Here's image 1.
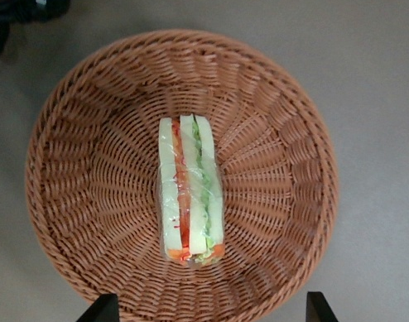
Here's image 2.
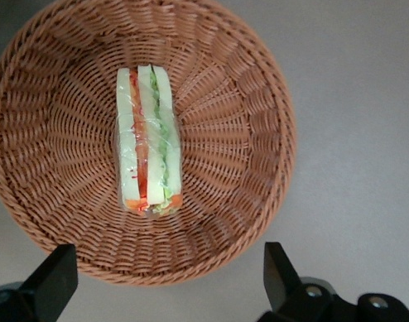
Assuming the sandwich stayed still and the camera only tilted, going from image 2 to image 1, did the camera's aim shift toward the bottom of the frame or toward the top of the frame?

toward the top of the frame

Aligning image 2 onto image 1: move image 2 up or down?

down

